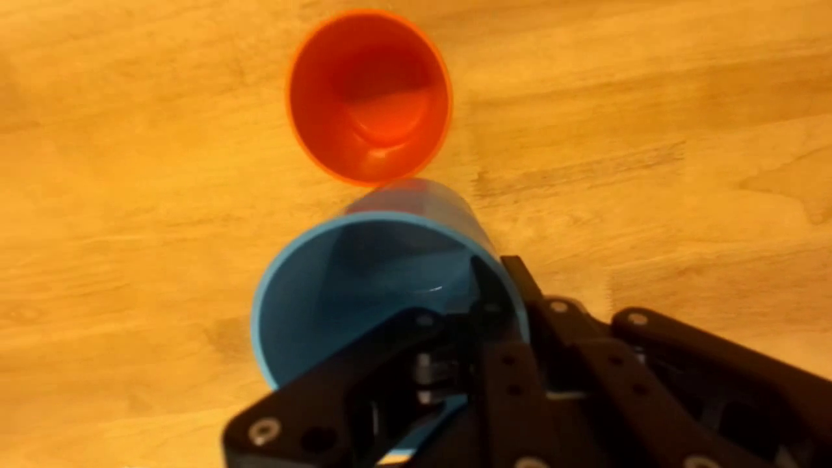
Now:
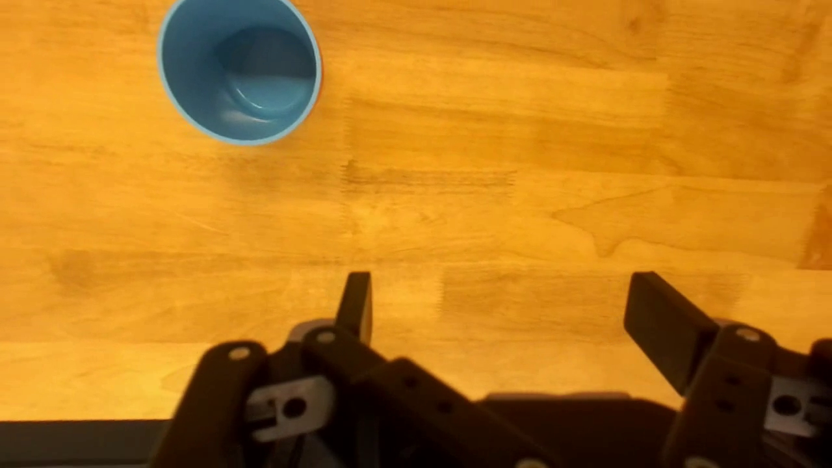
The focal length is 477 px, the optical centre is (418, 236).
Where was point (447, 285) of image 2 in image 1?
[615, 290]
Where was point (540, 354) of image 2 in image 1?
hidden
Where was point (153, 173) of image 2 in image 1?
[280, 229]
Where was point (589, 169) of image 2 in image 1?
[785, 118]
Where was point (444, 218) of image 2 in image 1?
[600, 215]
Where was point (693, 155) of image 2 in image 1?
out of view
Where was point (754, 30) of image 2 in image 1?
out of view
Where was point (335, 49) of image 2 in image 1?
[442, 52]
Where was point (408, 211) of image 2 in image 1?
[556, 215]
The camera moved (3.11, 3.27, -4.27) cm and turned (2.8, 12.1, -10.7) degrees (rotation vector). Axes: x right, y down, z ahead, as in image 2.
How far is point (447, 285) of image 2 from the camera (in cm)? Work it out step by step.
In image 1: (615, 290)
Lens distortion: small
With the camera's turn undone = (615, 290) rotated by (-2.8, -12.1, 10.7) degrees = (492, 335)
Parallax in y = 335 - 285 = 50 px
Pixels from centre = 335 - 236 = 99 px
Depth = (focal length · move down - pixels from centre · move ahead) / parallax = (477 · 3.27 - 99 · (-4.27)) / 50 = (1559.79 - (-422.73)) / 50 = 1982.52 / 50 = 39.7 cm
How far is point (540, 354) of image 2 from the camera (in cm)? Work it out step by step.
In image 1: hidden, so can't triangulate
Depth by eye ≈ 42.5 cm
